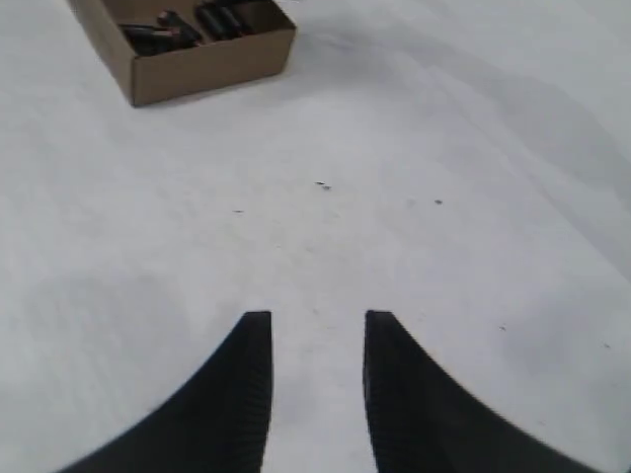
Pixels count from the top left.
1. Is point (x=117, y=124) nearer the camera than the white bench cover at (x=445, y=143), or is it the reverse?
Point (x=117, y=124) is closer.
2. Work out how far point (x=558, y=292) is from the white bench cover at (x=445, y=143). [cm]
About 17cm, straight-line.
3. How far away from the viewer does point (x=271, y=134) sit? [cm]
44cm or so.
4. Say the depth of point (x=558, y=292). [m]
0.42m, roughly.
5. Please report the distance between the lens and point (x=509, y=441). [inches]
It's roughly 3in from the lens.
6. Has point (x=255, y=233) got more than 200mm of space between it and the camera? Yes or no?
yes
